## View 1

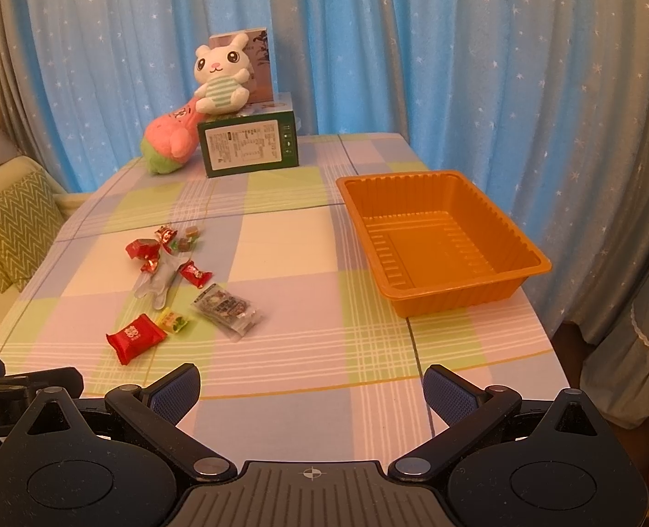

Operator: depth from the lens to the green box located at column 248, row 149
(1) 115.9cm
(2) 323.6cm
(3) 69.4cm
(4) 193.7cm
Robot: 3
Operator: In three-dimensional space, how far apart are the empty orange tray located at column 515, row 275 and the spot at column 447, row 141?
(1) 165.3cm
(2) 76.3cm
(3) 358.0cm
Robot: 2
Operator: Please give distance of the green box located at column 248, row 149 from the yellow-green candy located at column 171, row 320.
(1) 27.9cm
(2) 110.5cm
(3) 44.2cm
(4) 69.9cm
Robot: 3
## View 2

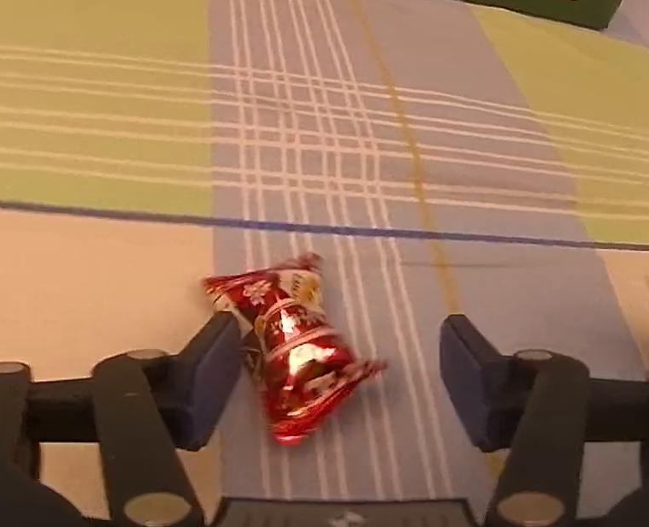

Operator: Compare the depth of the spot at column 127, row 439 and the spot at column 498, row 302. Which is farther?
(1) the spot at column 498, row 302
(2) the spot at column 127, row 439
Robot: 1
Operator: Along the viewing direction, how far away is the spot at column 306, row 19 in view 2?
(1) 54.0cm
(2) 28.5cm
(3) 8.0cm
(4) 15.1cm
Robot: 2
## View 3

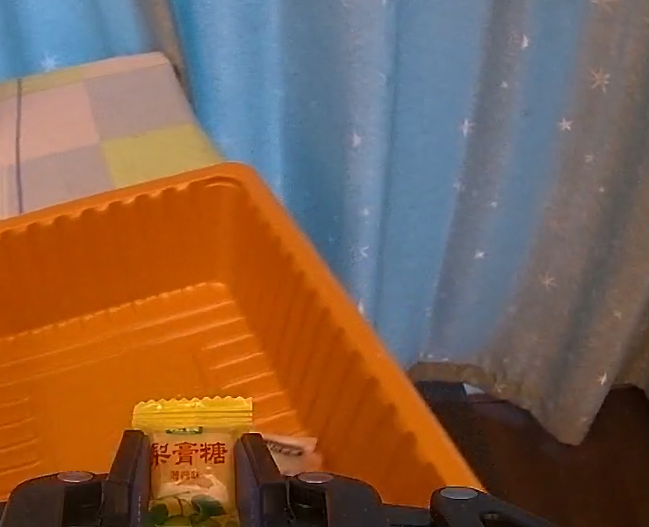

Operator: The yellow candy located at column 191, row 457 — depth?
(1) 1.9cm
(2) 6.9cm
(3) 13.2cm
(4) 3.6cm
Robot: 3
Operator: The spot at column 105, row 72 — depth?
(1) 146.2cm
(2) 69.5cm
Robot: 2
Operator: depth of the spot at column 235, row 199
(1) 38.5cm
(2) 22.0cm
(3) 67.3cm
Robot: 1
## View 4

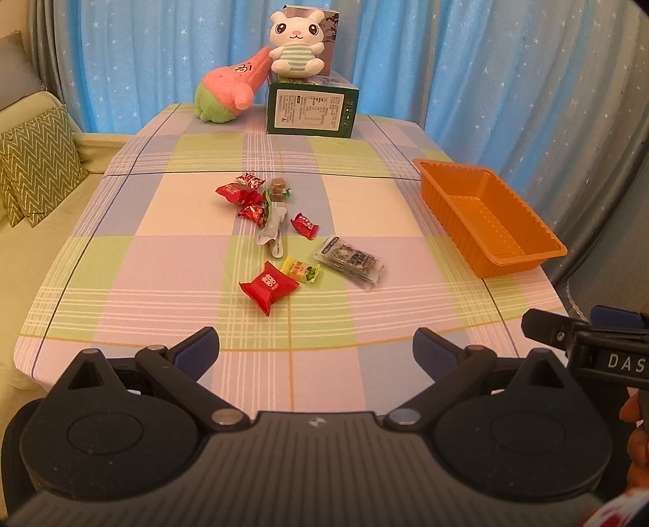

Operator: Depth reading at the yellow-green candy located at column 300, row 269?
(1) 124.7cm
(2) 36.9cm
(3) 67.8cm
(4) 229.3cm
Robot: 2
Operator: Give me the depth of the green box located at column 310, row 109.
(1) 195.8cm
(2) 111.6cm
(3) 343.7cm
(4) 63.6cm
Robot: 4
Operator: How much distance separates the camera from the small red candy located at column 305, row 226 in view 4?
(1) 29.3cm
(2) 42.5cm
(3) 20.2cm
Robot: 2
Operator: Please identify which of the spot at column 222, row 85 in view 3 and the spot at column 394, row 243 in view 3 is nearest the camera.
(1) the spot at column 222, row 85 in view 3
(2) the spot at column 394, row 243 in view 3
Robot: 1
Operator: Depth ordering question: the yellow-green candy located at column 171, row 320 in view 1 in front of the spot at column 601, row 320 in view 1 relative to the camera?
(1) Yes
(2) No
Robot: 1
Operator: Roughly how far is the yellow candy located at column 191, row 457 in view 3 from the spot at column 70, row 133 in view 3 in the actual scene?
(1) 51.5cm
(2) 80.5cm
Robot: 1
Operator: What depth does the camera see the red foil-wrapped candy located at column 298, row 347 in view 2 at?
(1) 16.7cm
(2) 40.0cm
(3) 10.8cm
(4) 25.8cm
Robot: 1
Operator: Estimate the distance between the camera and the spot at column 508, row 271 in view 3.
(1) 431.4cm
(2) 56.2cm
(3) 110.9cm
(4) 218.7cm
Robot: 3
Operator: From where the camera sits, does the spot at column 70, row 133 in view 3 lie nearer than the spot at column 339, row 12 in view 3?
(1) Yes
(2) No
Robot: 1
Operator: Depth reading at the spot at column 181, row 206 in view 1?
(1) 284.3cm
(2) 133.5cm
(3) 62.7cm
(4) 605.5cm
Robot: 3
